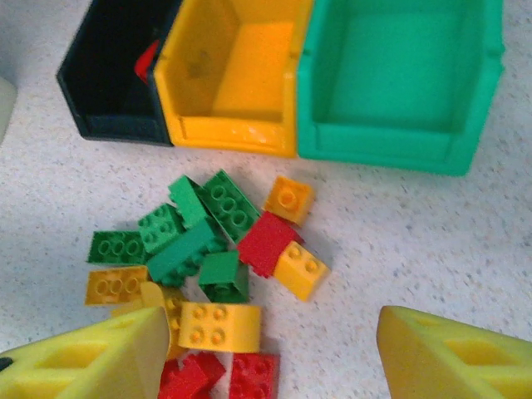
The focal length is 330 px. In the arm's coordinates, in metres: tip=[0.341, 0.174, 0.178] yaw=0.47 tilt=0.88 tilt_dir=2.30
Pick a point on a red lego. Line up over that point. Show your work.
Red lego: at (270, 234)
Spot straight below the gripper: (337, 328)
Gap right in the picture ≈ -0.041 m
Gap up in the picture ≈ 0.066 m
Picture right, in the arm's axes = (cos(yaw), sin(yaw)) = (cos(0.47), sin(0.47)) = (0.892, 0.453)
Picture up, in the arm's axes = (-sin(yaw), cos(yaw)) = (-0.453, 0.892)
Move = gap right × picture right + gap up × picture up = -0.041 × (0.892, 0.453) + 0.066 × (-0.453, 0.892) = (-0.066, 0.040) m
Target = tip + move = (0.341, 0.174) + (-0.066, 0.040) = (0.275, 0.214) m
Distance to move = √((-0.066)² + 0.040²) = 0.077 m
Lined up already (within 0.02 m)? 0.077 ≥ 0.02, so no
